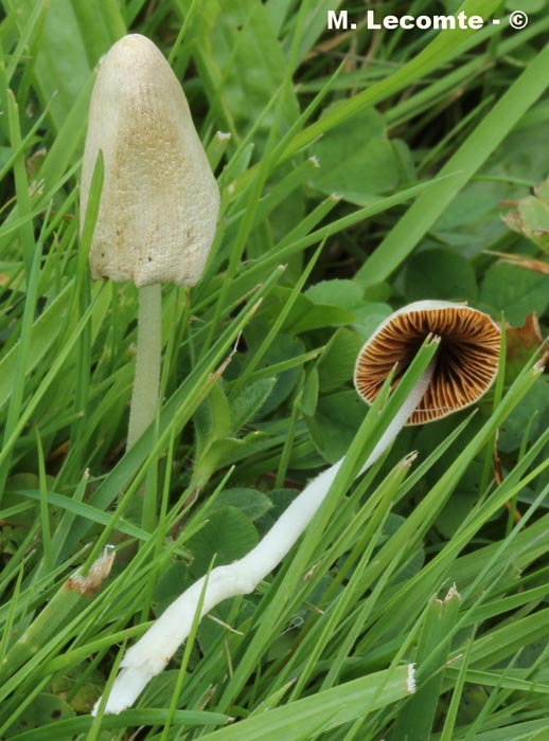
What distance separates the mushroom cap underside from the camera? Tell me briefly. Estimated at 30.1cm.
What depth does the camera see point (500, 195) at? Tell me briefly. Maybe 35.6cm.
What is the depth value of point (135, 126)? Tell me briefly. Looks like 24.0cm.
depth of point (485, 96)
Tell me briefly. 37.4cm from the camera.
Distance of point (415, 278) from the lens? Tell me briefly. Depth: 33.2cm.
